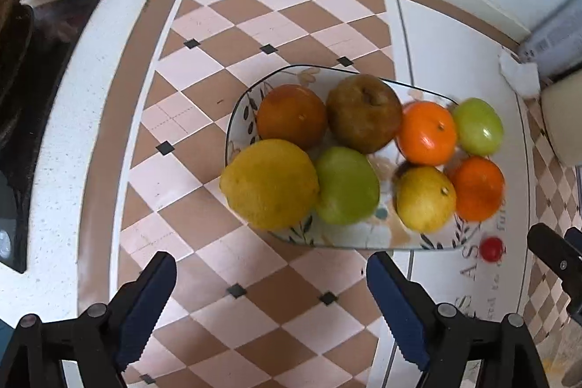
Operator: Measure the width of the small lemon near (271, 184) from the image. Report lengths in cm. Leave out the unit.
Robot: 5.8
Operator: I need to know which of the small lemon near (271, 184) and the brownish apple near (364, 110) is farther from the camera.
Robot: brownish apple
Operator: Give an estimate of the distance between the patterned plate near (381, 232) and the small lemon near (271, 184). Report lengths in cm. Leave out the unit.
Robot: 12.4
